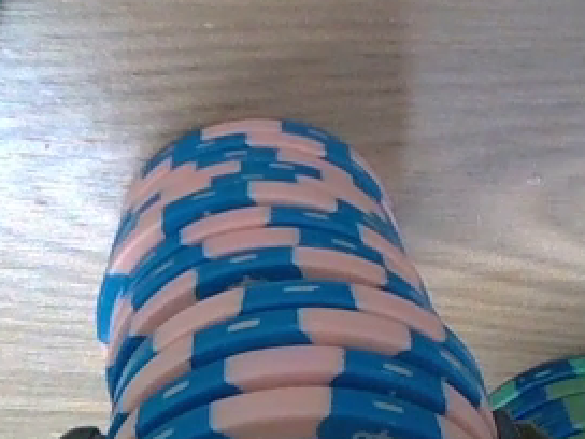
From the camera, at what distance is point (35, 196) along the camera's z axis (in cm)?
11.6

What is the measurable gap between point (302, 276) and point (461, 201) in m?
0.041

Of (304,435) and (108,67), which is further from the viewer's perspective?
(108,67)

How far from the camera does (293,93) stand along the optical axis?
0.110 m

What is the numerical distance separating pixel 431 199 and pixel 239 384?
53 mm

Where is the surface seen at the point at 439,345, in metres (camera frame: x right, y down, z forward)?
(0.015, 0.012, 0.084)

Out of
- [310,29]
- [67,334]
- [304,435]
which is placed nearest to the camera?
[304,435]

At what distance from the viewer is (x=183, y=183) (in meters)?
0.102

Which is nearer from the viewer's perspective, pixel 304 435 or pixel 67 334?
pixel 304 435

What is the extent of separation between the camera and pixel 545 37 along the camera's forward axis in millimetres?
107

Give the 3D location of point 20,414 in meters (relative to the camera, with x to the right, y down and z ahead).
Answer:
(-0.045, 0.032, 0.140)

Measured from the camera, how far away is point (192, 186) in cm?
10.0

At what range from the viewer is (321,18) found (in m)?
0.104

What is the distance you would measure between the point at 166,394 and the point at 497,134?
0.197 feet

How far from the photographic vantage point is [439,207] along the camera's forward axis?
121 millimetres

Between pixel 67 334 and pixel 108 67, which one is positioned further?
pixel 67 334

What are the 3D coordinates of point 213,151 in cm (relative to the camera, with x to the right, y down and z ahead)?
(-1.0, -0.9, 10.6)

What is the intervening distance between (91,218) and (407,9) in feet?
0.171

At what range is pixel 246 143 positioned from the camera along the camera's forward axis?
10.6cm

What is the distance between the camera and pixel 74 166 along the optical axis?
0.114 m

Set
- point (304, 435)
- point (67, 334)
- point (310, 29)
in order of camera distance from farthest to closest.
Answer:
point (67, 334), point (310, 29), point (304, 435)
